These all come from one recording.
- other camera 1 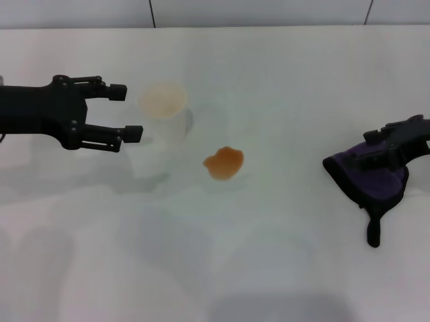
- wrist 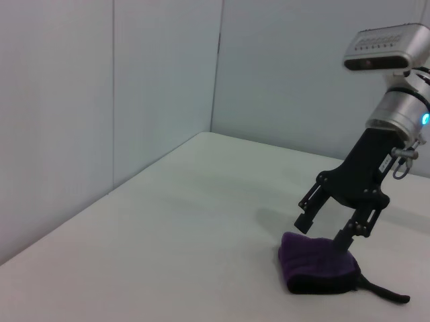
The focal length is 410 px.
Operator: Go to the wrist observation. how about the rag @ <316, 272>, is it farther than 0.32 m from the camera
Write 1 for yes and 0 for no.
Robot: 1
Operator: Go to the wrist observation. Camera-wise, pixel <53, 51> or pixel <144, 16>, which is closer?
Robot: I'd say pixel <53, 51>.
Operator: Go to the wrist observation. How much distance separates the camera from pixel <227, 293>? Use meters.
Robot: Maybe 0.477 m.
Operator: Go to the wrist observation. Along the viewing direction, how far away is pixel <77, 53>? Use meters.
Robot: Around 0.525 m.
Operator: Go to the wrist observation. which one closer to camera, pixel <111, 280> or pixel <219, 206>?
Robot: I'd say pixel <111, 280>.
